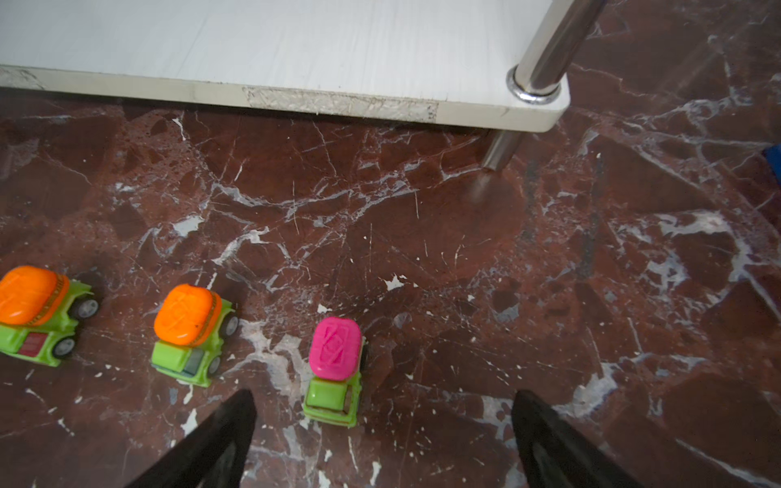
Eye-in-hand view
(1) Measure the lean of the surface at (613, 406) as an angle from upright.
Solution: 90°.
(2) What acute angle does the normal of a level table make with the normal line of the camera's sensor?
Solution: 22°.
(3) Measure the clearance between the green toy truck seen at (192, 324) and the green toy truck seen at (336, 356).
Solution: 56mm.
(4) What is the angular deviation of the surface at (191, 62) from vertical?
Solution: 88°.
